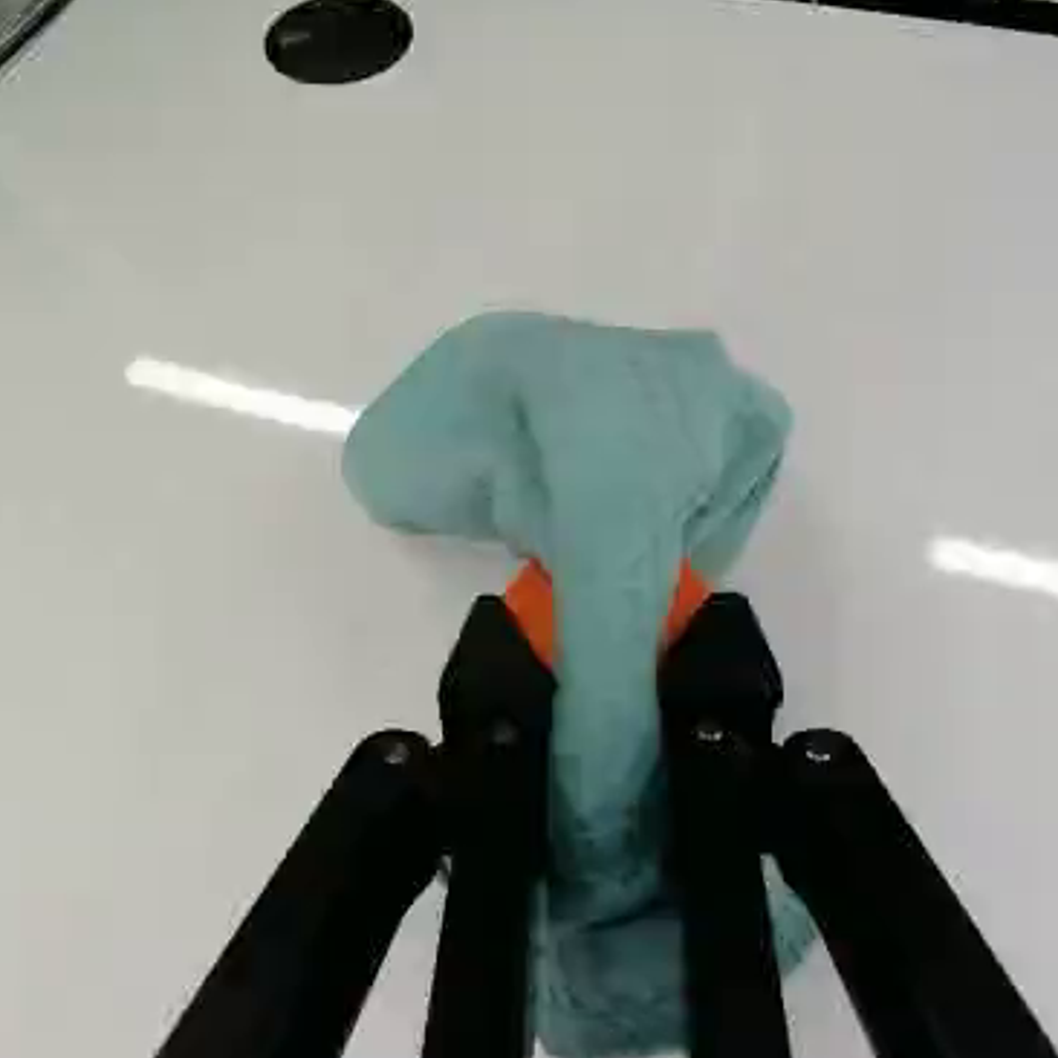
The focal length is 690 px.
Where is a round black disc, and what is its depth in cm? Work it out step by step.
Position in the image: (339, 39)
Opposite edges: (267, 39), (411, 39)
Apparent size = 411 - 267 = 144 px
Real size ≈ 8.9 cm
Depth = focal length · real size / apparent size = 690 · 8.9 / 144 = 42.6 cm
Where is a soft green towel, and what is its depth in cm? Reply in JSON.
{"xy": [617, 452], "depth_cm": 14.1}
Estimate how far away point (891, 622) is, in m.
0.265
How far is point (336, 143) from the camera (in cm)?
38.1
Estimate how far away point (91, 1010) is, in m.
0.211
